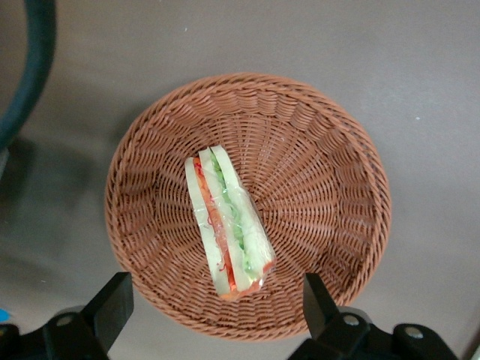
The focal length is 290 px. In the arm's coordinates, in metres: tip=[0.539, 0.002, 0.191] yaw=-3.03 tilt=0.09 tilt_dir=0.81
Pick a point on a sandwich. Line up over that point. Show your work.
Sandwich: pixel (228, 220)
Going straight down, the gripper lands at: (235, 217)
Error right in the picture ≈ -0.006 m
Error up in the picture ≈ -0.003 m
Picture right, in the arm's axes = (cos(yaw), sin(yaw)) = (cos(-3.03), sin(-3.03)) = (-0.994, -0.111)
Picture up, in the arm's axes = (-sin(yaw), cos(yaw)) = (0.111, -0.994)
Move = error right * picture right + error up * picture up = -0.006 * (-0.994, -0.111) + (-0.003) * (0.111, -0.994) = (0.006, 0.004) m
Target = tip + move = (0.539, 0.002) + (0.006, 0.004) = (0.545, 0.006) m
Length of the move = sqrt(0.006^2 + 0.004^2) = 0.007 m
Lined up to begin with (within 0.02 m)? 0.007 < 0.02, so yes
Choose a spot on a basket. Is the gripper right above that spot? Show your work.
Basket: pixel (322, 149)
Going straight down, the gripper lands at: (235, 217)
Error right in the picture ≈ 0.088 m
Error up in the picture ≈ 0.052 m
Picture right, in the arm's axes = (cos(yaw), sin(yaw)) = (cos(-3.03), sin(-3.03)) = (-0.994, -0.111)
Picture up, in the arm's axes = (-sin(yaw), cos(yaw)) = (0.111, -0.994)
Move = error right * picture right + error up * picture up = 0.088 * (-0.994, -0.111) + 0.052 * (0.111, -0.994) = (-0.082, -0.061) m
Target = tip + move = (0.539, 0.002) + (-0.082, -0.061) = (0.457, -0.059) m
Length of the move = sqrt((-0.082)^2 + (-0.061)^2) = 0.102 m
Lined up (within 0.02 m)? 0.102 >= 0.02, so no
